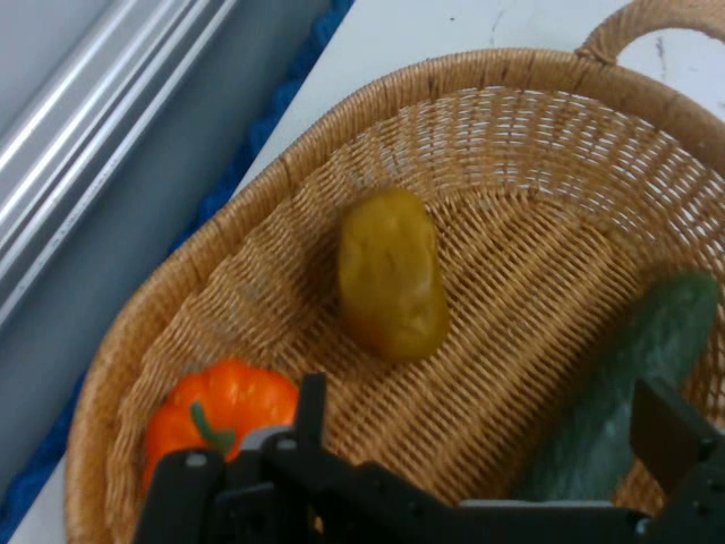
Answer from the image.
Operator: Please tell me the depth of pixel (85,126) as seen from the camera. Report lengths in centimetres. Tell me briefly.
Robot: Pixel (85,126) sits 43.6 cm from the camera.
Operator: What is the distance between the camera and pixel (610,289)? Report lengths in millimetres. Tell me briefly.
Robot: From the lens, pixel (610,289) is about 373 mm away.
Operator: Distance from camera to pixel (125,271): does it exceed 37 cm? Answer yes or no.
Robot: yes
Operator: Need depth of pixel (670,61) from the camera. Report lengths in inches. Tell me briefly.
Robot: From where the picture was taken, pixel (670,61) is about 17.4 in away.
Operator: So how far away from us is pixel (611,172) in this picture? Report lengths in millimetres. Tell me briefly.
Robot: Pixel (611,172) has a depth from the camera of 386 mm.
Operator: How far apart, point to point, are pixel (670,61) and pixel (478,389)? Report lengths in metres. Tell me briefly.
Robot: The segment joining pixel (670,61) and pixel (478,389) has a length of 0.254 m.
